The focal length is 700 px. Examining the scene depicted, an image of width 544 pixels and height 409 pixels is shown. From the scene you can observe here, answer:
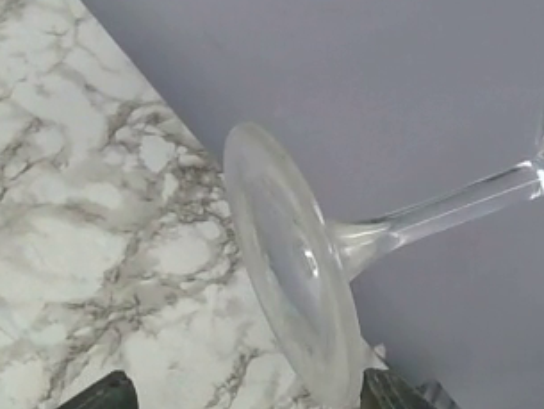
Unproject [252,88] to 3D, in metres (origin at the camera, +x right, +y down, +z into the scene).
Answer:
(-0.022, -0.131, 0.832)

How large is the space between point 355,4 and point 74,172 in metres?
0.33

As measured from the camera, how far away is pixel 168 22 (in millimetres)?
845

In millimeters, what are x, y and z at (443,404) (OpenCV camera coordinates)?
(217, 252, 859)

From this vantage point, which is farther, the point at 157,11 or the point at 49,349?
the point at 157,11

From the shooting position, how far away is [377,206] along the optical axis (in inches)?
32.36

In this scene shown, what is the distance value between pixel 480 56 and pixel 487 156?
0.10 metres

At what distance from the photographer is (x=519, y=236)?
75.2 cm

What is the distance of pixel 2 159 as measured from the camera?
25.16 inches

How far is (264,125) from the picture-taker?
84.4 centimetres

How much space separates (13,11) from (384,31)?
0.38 m

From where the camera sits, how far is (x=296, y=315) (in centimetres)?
15.6

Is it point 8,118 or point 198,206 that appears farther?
point 198,206

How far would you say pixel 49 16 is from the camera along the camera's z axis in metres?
0.78

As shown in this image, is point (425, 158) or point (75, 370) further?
point (425, 158)

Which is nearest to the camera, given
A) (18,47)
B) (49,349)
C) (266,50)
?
(49,349)

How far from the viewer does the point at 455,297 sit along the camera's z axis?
0.81m

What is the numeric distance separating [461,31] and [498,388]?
424 mm

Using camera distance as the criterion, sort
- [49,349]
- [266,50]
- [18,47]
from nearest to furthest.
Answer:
1. [49,349]
2. [18,47]
3. [266,50]

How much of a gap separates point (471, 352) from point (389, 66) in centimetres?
35.2

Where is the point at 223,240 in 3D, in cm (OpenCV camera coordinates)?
(-5.3, 4.1, 77.4)

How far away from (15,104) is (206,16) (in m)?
0.25

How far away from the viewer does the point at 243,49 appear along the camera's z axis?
818 millimetres
